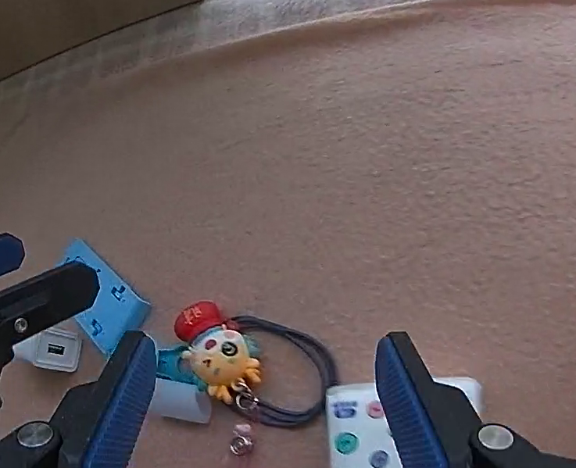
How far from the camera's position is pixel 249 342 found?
20.2 centimetres

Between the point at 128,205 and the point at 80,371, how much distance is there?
99mm

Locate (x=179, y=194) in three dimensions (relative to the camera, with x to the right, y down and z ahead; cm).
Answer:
(-5.8, -2.1, 25.1)

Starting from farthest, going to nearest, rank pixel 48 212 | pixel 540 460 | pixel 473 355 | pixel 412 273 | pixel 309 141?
1. pixel 48 212
2. pixel 309 141
3. pixel 412 273
4. pixel 473 355
5. pixel 540 460

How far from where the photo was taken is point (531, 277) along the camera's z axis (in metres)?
0.168

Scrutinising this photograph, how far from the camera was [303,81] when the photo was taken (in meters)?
0.243

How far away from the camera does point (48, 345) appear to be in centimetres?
23.9

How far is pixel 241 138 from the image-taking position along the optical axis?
24.7 cm

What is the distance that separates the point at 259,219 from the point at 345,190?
43 mm

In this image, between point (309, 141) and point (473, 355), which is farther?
point (309, 141)

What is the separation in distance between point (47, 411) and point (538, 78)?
311 millimetres

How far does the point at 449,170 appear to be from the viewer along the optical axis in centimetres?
19.6

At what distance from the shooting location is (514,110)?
192 mm

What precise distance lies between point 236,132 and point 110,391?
18.5 cm

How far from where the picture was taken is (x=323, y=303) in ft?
0.655

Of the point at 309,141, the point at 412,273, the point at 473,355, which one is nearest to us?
the point at 473,355

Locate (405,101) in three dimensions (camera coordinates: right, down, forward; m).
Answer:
(0.055, -0.062, 0.215)

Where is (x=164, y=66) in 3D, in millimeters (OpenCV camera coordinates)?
(-79, -107, 289)

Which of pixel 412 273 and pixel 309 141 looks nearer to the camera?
pixel 412 273

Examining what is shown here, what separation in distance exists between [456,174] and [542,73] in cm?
6.6

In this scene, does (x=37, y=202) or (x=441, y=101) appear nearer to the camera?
(x=441, y=101)

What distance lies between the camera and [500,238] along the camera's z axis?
0.178 meters

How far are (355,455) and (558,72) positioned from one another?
18.3cm
